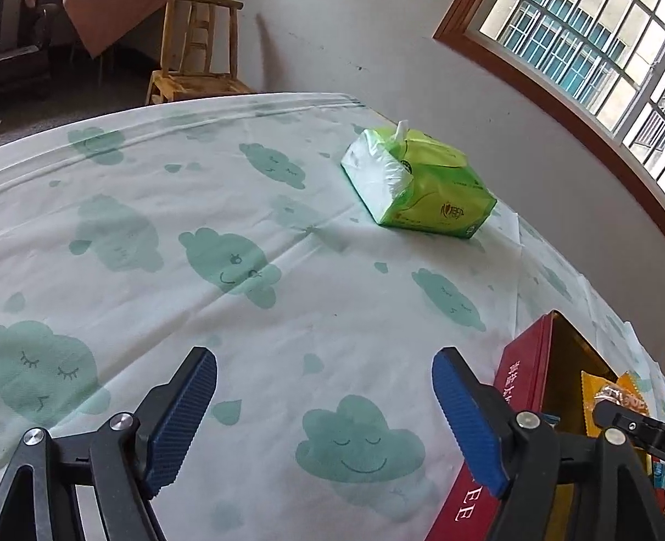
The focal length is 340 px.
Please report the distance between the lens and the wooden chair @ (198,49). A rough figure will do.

1.13 meters

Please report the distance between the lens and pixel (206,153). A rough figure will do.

0.25 meters

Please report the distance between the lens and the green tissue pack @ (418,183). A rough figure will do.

0.27 meters

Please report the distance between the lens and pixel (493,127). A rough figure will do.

1.01 meters

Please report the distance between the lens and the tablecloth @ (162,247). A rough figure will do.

0.17 meters

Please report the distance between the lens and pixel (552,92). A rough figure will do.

0.86 meters

